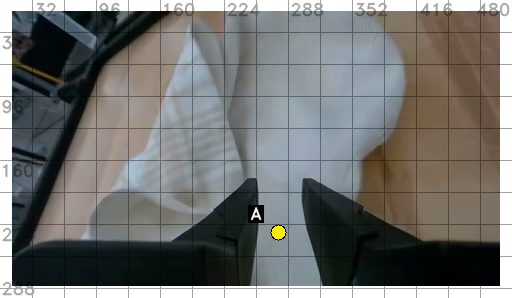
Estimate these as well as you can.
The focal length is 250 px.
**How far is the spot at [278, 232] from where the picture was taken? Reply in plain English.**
Close to 15.4cm.

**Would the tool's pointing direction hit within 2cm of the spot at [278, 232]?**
no

